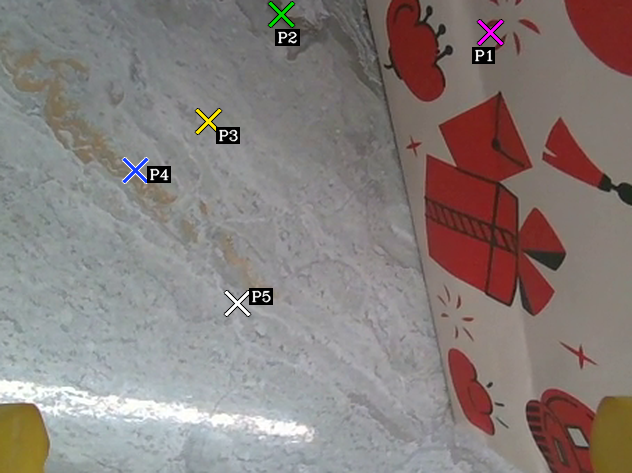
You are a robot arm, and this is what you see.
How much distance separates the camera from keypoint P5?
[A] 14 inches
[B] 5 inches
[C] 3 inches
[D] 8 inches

D

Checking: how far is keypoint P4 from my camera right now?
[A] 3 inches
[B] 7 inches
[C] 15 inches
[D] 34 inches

B

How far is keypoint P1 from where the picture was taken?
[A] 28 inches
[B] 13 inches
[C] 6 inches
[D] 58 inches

C

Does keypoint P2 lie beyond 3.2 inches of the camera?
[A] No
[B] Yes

B

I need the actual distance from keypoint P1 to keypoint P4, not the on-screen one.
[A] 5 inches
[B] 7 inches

A

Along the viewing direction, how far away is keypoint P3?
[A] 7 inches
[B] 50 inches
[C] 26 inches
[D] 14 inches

A

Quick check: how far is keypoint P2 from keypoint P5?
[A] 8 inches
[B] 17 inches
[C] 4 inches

C

